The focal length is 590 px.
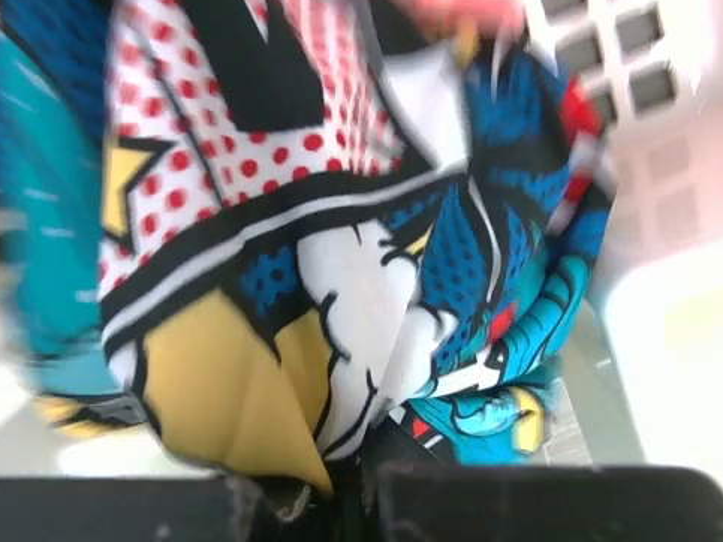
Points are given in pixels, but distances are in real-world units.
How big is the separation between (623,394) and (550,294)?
5.0 centimetres

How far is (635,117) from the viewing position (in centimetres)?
23.2

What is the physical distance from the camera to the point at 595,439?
0.199 metres

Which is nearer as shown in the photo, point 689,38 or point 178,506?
point 178,506

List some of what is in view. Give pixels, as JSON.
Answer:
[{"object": "shorts", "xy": [325, 243]}]

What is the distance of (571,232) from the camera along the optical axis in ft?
0.532

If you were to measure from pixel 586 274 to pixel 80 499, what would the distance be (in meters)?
0.150

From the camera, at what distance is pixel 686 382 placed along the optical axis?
0.163 metres

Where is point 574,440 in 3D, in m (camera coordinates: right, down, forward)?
(0.074, 0.059, 0.202)

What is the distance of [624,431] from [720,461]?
2.7 cm

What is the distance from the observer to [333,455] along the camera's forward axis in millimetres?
89

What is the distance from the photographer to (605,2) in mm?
220

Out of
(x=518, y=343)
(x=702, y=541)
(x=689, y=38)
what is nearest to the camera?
(x=702, y=541)

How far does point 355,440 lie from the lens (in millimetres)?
94

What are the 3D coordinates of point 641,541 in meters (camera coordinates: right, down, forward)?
(0.015, 0.015, 0.032)

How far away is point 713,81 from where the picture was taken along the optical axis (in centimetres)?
22.5

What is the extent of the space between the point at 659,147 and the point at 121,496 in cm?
23.0

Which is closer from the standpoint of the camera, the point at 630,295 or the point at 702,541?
the point at 702,541
